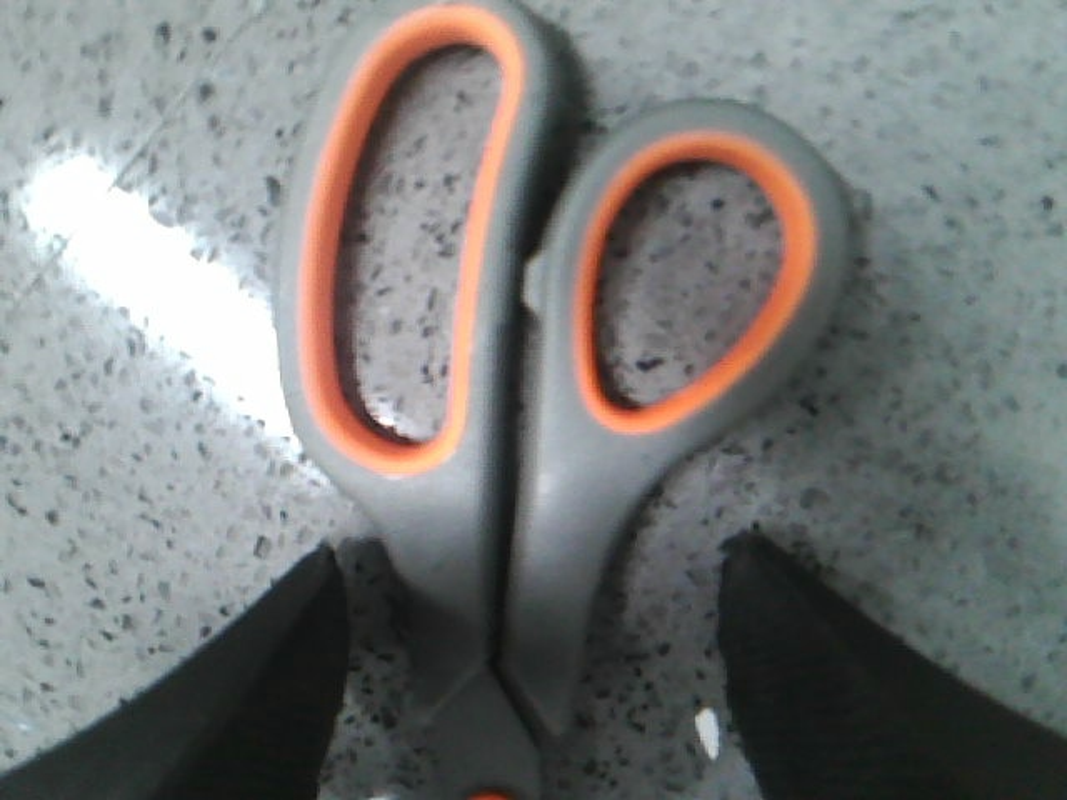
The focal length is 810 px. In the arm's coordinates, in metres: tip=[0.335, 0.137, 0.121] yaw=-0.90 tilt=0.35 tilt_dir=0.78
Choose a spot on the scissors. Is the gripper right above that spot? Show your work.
Scissors: at (502, 520)
Where the gripper would land: (544, 601)
Gap right in the image: about -0.006 m
Gap up in the image: about 0.011 m
Image right, in the arm's axes = (cos(yaw), sin(yaw)) = (cos(-0.90), sin(-0.90)) = (0.622, -0.783)
Image up, in the arm's axes = (-sin(yaw), cos(yaw)) = (0.783, 0.622)
Move = gap right * image right + gap up * image up = -0.006 * (0.622, -0.783) + 0.011 * (0.783, 0.622) = (0.005, 0.012) m
Goal = tip + move = (0.335, 0.137) + (0.005, 0.012) = (0.340, 0.149) m
Length of the move = sqrt(0.005^2 + 0.012^2) = 0.013 m
Lined up (within 0.02 m)? 0.013 < 0.02, so yes
